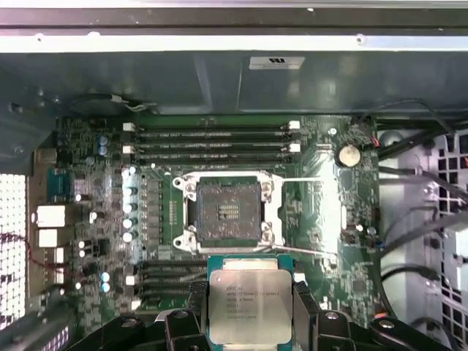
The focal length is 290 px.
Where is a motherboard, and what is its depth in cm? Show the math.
Location: (171, 191)
Endpoints: (74, 225), (379, 215)
Size in pixels = √((379 - 74)² + (225 - 215)²) = 305 px
Physical size ≈ 28.4 cm
Depth = focal length · physical size / size in pixels = 290 · 28.4 / 305 = 27.0 cm
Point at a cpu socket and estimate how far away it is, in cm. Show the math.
Location: (231, 208)
Endpoints: (184, 212), (277, 211)
Size in pixels = √((277 - 184)² + (212 - 211)²) = 93 px
Physical size ≈ 8.5 cm
Depth = focal length · physical size / size in pixels = 290 · 8.5 / 93 = 26.5 cm
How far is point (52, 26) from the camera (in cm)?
12.2
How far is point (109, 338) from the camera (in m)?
0.095
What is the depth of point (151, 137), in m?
0.269
